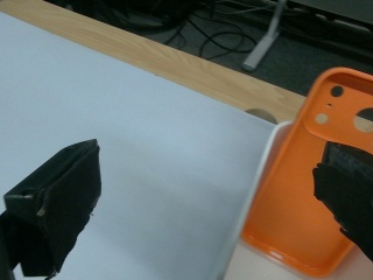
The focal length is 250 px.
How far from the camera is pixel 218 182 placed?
258mm

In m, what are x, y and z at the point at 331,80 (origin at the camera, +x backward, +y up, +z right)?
(-0.165, 0.038, 0.094)

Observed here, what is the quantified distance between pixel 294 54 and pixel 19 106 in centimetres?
157.5

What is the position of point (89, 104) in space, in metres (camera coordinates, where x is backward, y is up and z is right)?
(-0.312, 0.044, -0.121)

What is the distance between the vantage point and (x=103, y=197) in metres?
0.240

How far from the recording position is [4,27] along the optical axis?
1.317ft

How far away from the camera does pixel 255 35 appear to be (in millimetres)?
1627

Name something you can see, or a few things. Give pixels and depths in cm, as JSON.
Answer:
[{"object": "orange phone case", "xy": [308, 197], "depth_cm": 18.9}]

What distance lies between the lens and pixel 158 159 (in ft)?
0.885

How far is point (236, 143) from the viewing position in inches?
11.42

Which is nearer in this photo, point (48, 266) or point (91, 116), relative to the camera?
point (48, 266)

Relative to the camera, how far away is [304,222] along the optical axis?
19.5cm

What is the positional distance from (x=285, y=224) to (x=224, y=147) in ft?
0.355

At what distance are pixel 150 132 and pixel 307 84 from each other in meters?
1.314

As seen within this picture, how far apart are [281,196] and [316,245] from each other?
47mm

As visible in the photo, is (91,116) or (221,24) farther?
(221,24)

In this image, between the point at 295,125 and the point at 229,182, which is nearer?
the point at 295,125

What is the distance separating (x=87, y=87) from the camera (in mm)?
330
